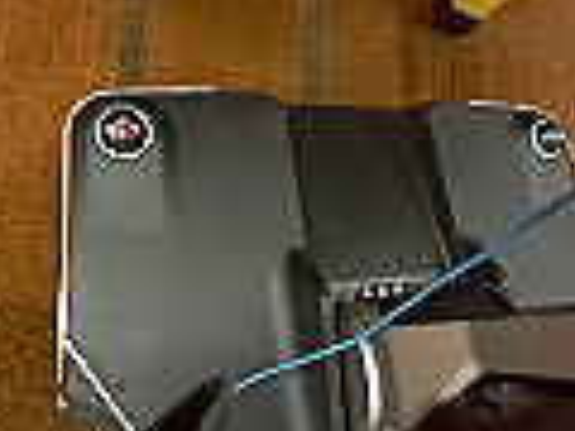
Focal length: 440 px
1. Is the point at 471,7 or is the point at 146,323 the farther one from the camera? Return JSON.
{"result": "point at 471,7"}
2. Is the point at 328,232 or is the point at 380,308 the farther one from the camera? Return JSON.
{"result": "point at 328,232"}
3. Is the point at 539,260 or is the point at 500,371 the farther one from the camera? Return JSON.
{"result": "point at 539,260"}
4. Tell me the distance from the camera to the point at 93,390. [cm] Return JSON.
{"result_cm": 38.2}
